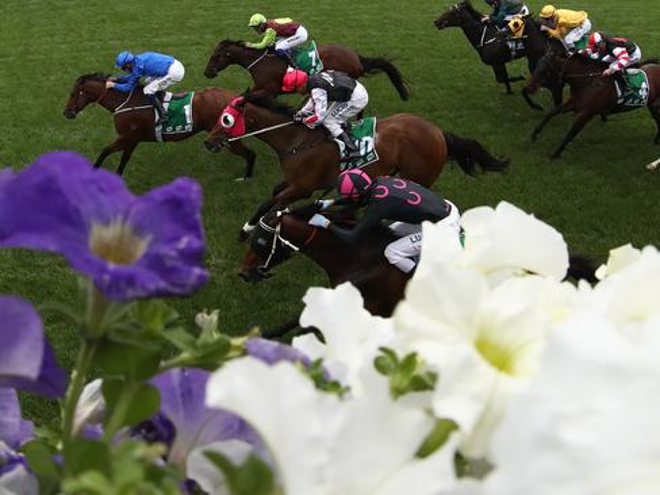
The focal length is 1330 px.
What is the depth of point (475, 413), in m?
0.472
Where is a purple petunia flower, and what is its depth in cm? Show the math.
Position in the image: (194, 415)
Endpoints: (153, 379), (261, 449)
Apparent span = √((261 - 153)² + (449 - 379)²) = 129 px
True span ≈ 5.5 cm
Depth = focal length · true span / apparent span = 1330 · 5.5 / 129 = 56.7 cm
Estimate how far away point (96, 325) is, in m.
0.509
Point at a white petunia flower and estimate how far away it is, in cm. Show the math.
Position in the image: (342, 332)
Endpoints: (319, 287), (359, 392)
Apparent span = √((359 - 319)² + (392 - 287)²) = 112 px
True span ≈ 4.9 cm
Depth = focal length · true span / apparent span = 1330 · 4.9 / 112 = 58.2 cm
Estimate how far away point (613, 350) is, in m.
0.420
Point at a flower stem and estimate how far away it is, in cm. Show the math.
Position in the image: (76, 388)
Endpoints: (62, 446), (88, 340)
Apparent span = √((88 - 62)² + (446 - 340)²) = 109 px
True span ≈ 4.3 cm
Depth = focal length · true span / apparent span = 1330 · 4.3 / 109 = 52.5 cm
